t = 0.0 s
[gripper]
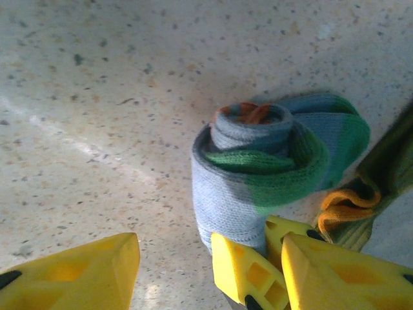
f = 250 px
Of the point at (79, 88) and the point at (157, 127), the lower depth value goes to the point at (79, 88).
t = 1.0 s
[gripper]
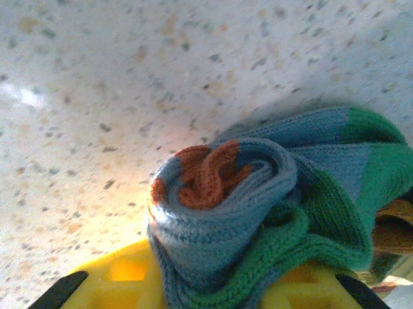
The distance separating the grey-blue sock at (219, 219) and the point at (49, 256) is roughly 0.080 m.
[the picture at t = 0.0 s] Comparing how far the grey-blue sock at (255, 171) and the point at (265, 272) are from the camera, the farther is the point at (265, 272).
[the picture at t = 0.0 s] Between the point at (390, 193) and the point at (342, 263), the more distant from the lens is the point at (390, 193).
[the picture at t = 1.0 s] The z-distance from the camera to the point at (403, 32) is 0.080 m.
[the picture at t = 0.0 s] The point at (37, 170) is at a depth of 0.116 m.
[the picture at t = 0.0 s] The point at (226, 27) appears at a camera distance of 0.109 m.
